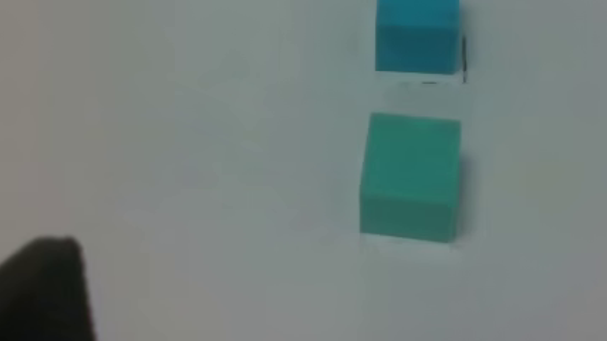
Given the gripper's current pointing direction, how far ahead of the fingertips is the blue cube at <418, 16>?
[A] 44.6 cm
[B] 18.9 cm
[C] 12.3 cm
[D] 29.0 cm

D

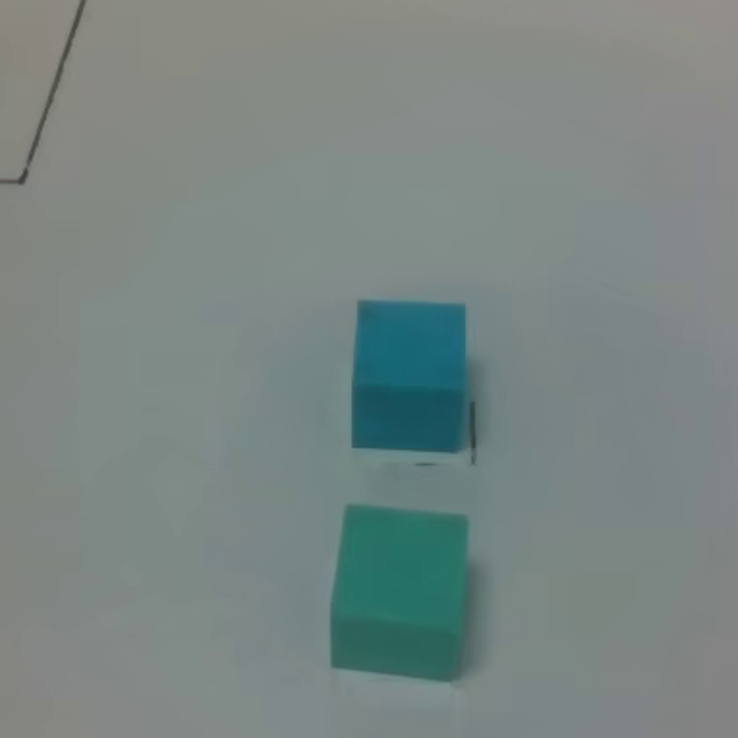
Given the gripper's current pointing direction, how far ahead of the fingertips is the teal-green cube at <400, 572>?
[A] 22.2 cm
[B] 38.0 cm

A

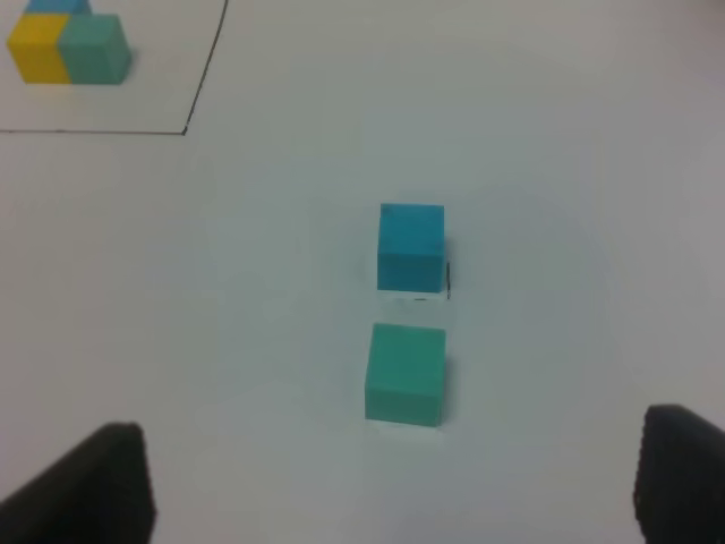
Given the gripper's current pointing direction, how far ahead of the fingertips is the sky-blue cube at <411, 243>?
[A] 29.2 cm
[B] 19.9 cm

A

